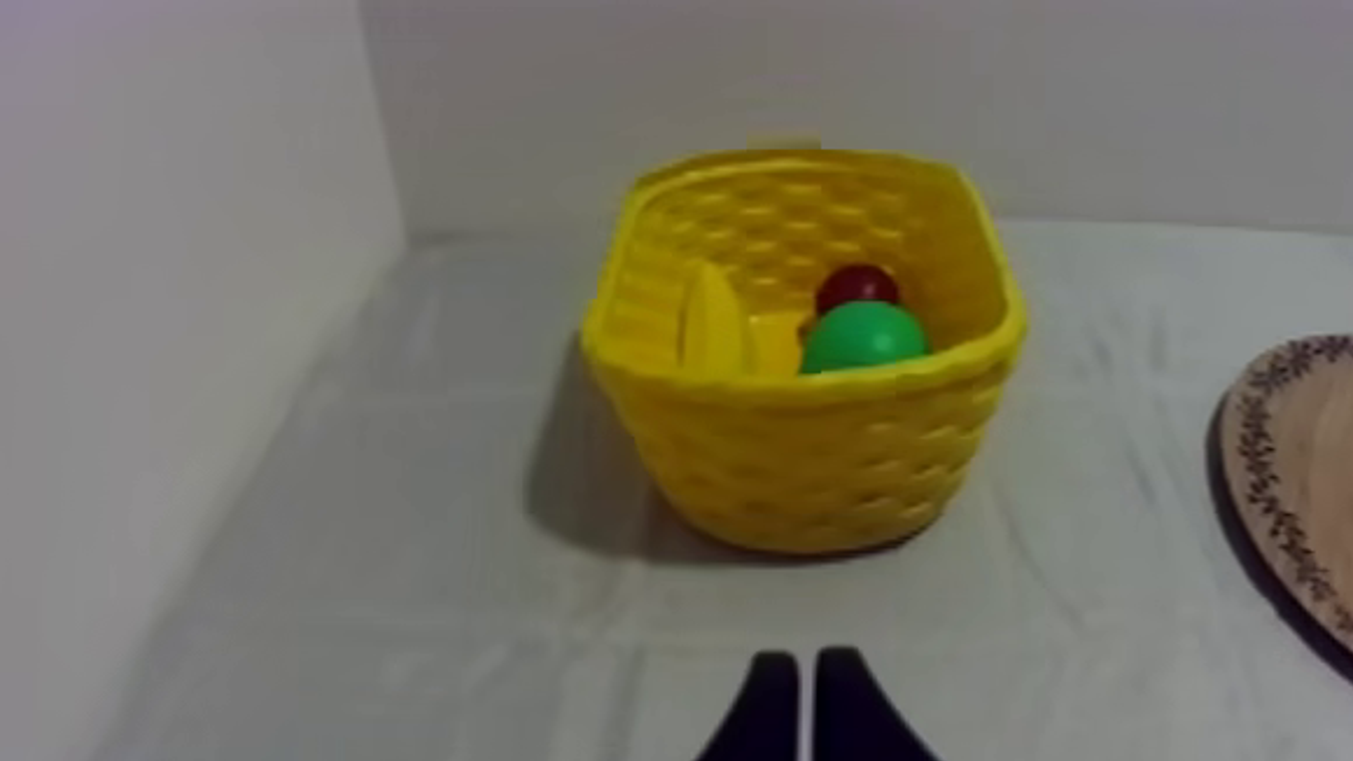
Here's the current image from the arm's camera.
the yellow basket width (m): 0.171
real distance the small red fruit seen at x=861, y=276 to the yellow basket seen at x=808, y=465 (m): 0.190
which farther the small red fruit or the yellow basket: small red fruit
